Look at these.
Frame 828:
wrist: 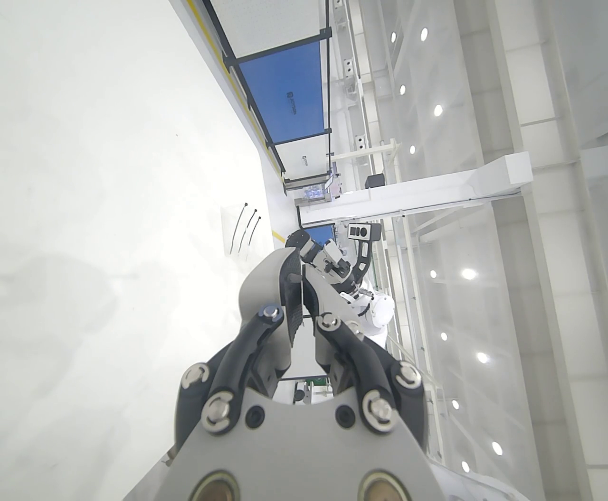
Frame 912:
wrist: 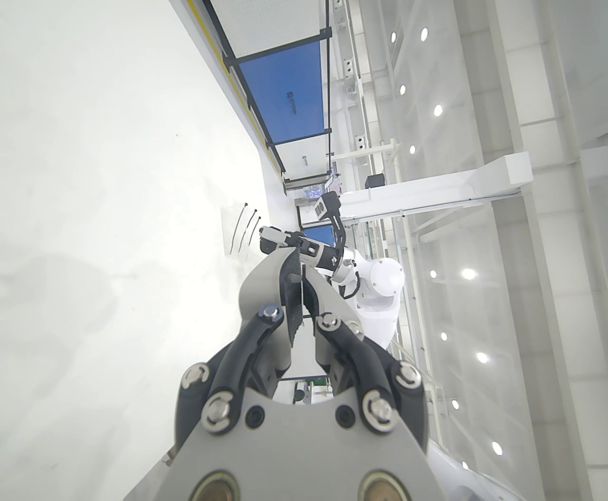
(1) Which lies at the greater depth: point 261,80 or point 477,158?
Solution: Point 477,158
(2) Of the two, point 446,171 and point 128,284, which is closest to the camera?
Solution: Point 128,284
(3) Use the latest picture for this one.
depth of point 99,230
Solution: 0.17 m
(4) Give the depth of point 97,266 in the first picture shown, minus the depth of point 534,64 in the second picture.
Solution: -2.32 m
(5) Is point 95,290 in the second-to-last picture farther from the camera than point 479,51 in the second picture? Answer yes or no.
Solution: No
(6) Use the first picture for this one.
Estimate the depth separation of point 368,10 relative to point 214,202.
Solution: 3.36 m
